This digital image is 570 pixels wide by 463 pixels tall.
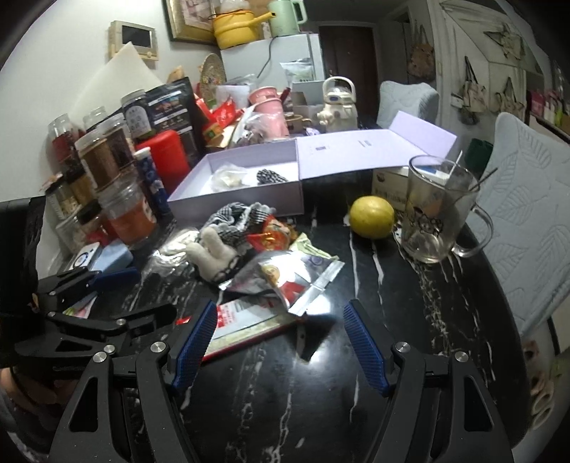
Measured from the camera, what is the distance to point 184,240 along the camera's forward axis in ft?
1.00

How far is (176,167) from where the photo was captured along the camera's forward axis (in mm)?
405

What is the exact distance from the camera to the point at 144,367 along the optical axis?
6.0 centimetres

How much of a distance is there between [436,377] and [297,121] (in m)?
0.67

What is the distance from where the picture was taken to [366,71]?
2661mm

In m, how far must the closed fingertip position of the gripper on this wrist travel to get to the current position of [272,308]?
0.09

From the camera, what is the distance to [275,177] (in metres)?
0.39

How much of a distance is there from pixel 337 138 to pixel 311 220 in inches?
8.15

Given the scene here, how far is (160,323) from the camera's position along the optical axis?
137mm

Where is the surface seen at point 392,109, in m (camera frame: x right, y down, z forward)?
(0.438, -0.524, 0.665)

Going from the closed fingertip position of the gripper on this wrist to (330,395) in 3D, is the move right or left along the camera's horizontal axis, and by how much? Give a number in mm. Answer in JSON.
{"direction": "right", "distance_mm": 41}

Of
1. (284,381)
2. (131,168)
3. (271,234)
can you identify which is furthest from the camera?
(131,168)

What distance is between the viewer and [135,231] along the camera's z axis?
32.2 centimetres

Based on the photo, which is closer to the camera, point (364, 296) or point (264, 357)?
point (264, 357)

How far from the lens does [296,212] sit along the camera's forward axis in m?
0.34

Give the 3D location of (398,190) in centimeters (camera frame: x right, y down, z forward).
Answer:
(17.8, -8.0, 29.1)

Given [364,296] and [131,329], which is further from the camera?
[364,296]

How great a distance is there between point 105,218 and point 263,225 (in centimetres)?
30.5

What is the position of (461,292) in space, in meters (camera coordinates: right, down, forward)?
(0.211, 0.058, 0.186)

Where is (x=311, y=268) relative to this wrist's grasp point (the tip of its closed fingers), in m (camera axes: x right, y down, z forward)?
(0.025, -0.015, 0.054)

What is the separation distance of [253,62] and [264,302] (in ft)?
3.81

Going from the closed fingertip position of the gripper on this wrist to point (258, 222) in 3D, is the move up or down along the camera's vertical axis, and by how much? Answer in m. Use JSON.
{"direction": "up", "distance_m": 0.064}

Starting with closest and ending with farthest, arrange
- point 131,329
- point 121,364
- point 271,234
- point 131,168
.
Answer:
point 121,364, point 131,329, point 271,234, point 131,168

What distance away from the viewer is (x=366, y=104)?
310.7cm

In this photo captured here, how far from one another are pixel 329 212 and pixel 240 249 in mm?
151

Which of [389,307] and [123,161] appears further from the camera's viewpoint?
[123,161]

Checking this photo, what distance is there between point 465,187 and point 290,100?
626mm
